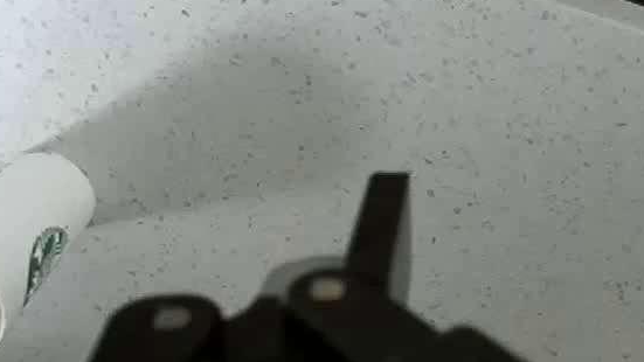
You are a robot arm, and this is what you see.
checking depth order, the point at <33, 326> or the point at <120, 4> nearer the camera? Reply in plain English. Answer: The point at <120, 4> is closest.
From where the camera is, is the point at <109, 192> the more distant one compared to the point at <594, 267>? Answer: Yes.
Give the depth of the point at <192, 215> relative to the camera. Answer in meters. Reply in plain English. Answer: Looks like 0.481m.
